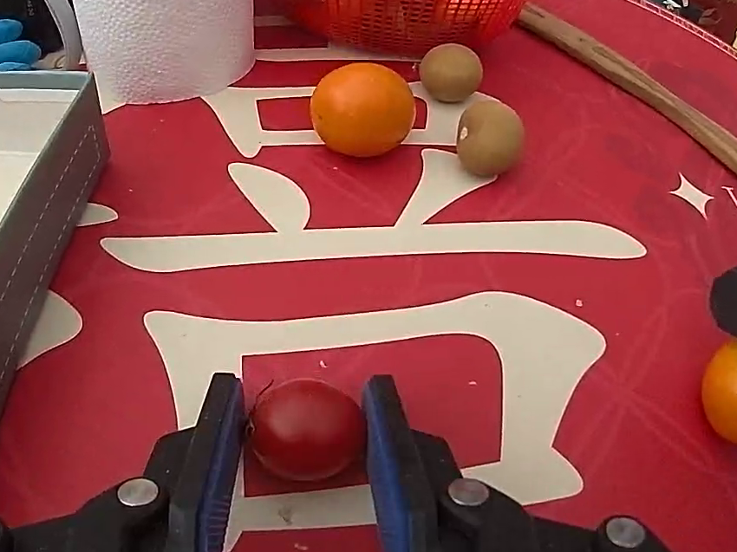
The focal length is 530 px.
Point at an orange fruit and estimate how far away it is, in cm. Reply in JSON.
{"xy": [363, 103], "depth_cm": 16.5}
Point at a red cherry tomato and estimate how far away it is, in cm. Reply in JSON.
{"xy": [305, 427], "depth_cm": 10.6}
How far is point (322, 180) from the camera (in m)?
0.180
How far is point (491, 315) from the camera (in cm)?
14.7
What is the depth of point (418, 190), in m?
0.179
